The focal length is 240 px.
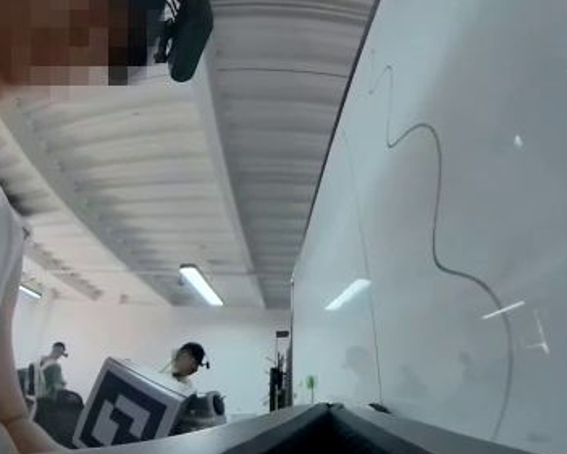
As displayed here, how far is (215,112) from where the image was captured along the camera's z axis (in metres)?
1.81

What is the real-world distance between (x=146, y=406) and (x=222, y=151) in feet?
6.77

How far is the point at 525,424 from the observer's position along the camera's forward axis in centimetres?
5.4

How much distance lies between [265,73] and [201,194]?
4.902ft

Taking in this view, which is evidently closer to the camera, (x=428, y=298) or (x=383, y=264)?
(x=428, y=298)

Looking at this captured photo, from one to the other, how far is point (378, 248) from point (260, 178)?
2.34m

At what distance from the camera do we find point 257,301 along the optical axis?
4936mm

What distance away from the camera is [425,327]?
5.82 inches

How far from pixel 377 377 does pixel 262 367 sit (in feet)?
15.63

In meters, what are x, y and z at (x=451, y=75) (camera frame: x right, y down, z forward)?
(0.116, -0.119, 0.147)

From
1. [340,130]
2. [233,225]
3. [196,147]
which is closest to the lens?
[340,130]

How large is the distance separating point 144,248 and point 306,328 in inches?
146.32

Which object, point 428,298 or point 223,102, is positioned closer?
point 428,298

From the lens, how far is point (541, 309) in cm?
6.6

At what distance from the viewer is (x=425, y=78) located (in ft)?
0.60

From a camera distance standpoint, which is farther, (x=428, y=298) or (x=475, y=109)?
(x=428, y=298)

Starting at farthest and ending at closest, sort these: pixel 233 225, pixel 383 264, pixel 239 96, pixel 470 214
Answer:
1. pixel 233 225
2. pixel 239 96
3. pixel 383 264
4. pixel 470 214

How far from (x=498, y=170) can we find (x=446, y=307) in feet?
0.30

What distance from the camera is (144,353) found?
4493 millimetres

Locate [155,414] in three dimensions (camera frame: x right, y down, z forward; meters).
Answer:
(-0.078, 0.101, 0.110)

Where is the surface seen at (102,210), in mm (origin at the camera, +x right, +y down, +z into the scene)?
(-2370, -292, 2997)

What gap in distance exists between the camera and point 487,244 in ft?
0.35

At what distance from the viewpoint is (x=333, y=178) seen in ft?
1.70
